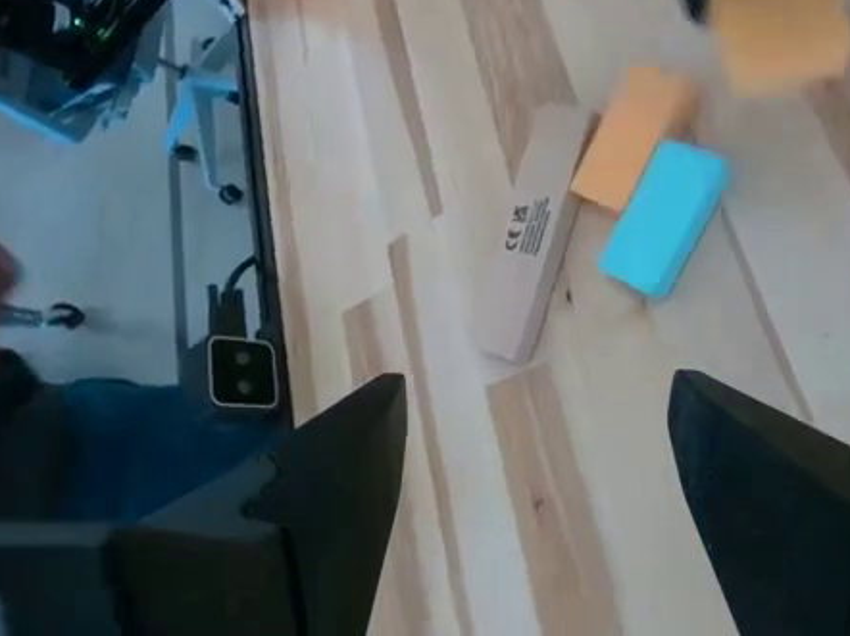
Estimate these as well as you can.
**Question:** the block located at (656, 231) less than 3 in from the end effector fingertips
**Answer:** no

